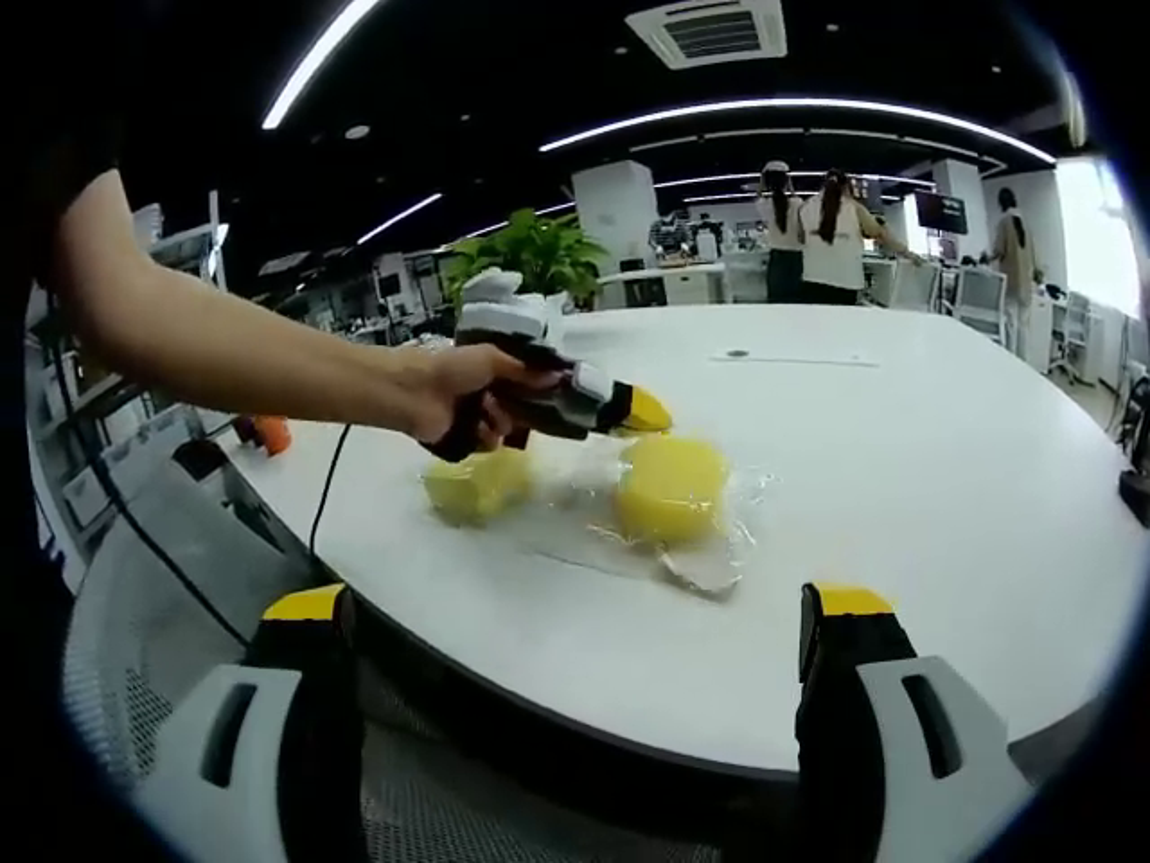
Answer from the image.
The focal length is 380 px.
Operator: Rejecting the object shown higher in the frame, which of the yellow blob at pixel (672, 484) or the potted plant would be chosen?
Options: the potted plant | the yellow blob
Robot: the yellow blob
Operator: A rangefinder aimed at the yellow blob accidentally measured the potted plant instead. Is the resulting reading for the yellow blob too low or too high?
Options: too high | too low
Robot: too high
